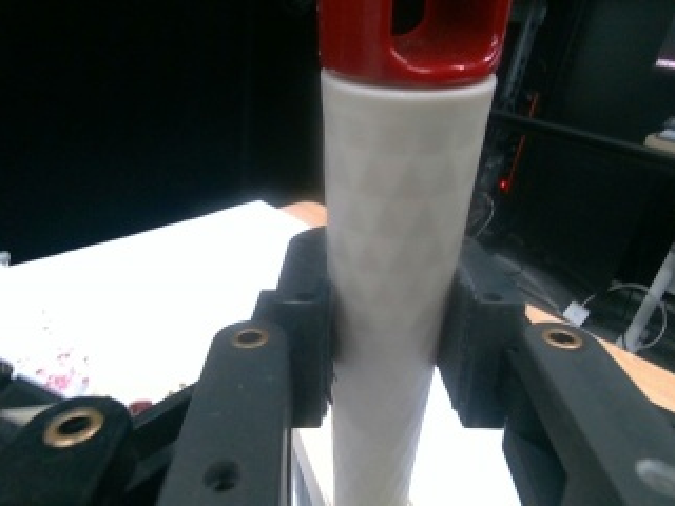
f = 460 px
distance camera to the shiny red cap located at (414, 36) = 6.2 cm
which nearer pixel (671, 123) or pixel (401, 477) = Pixel (401, 477)
estimated 3D distance, pixel (167, 85) to the shiny red cap located at (414, 36) = 124.6 cm
distance camera to the brush located at (403, 230) = 7.2 cm
line length pixel (486, 245) to the brush located at (403, 230) = 199.7 cm
lens-to-pixel (486, 245) distance = 196.7 cm
depth reading for pixel (193, 336) = 38.4 cm
closest between pixel (167, 85) and pixel (254, 112) = Pixel (167, 85)
